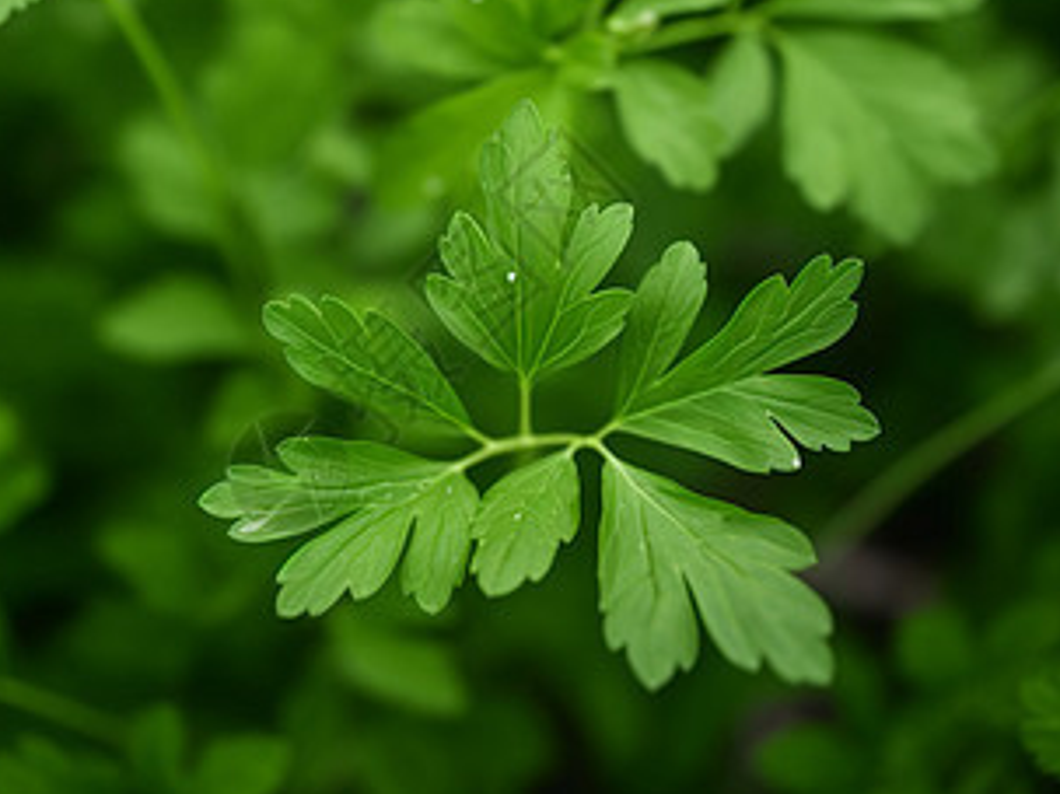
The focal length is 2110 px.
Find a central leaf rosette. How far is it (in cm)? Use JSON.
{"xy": [540, 501], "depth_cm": 22.2}
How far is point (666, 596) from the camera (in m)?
0.22
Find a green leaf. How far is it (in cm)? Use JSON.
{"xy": [530, 260], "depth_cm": 22.7}
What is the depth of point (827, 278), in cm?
22.2
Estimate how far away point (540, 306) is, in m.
0.23
